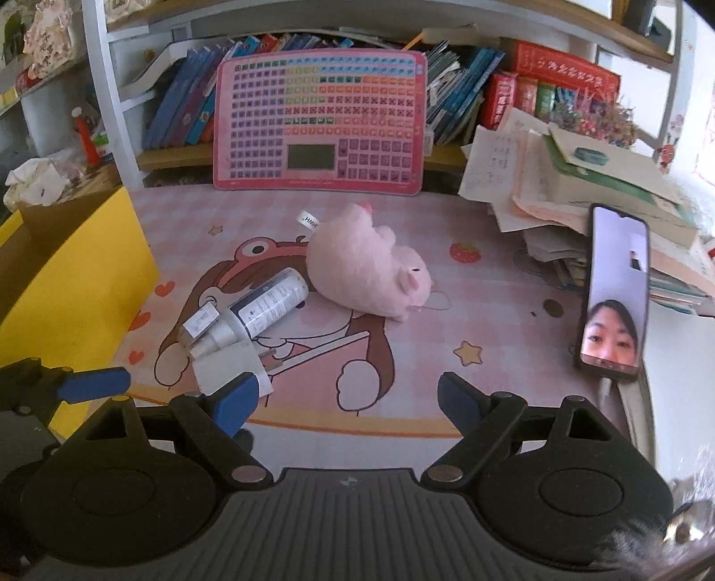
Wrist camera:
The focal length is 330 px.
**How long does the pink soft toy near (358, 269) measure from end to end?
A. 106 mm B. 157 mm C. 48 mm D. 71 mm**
A

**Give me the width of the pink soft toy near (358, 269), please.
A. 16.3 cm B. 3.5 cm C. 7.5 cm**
C

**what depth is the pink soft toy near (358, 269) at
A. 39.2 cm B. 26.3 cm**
B

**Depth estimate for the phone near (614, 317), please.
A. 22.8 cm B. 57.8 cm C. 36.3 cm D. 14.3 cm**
A

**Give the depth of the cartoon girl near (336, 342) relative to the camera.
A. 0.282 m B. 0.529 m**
A

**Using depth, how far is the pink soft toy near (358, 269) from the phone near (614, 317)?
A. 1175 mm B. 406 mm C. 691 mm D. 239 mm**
D

